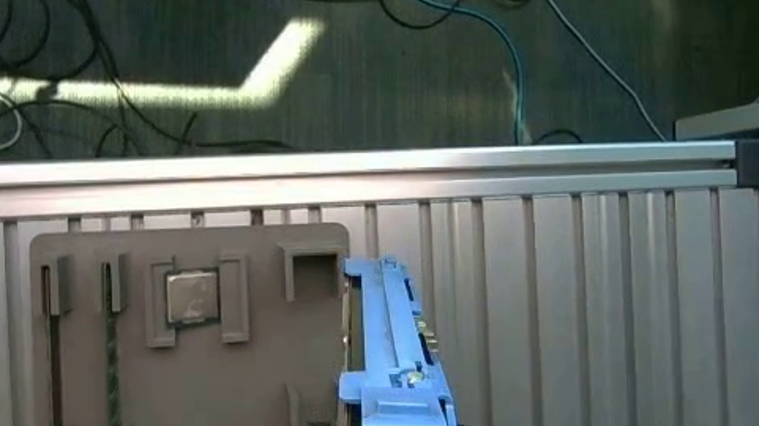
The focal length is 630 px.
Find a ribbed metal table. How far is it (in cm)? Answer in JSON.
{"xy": [611, 340], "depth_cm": 47.6}
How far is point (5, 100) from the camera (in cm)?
118.2
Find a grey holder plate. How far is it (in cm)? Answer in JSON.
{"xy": [169, 354], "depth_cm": 40.9}
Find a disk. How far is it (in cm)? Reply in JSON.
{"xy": [390, 354], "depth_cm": 15.9}
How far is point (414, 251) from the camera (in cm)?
45.0
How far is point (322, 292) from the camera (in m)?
0.429
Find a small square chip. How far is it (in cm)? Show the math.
Pixel: (194, 297)
Opposite edges: (192, 270), (192, 324)
Size in the image = 324 − 270 = 54 px
True size ≈ 3.5 cm
Depth = focal length × true size ÷ size in the image = 630 × 3.5 ÷ 54 = 40.8 cm
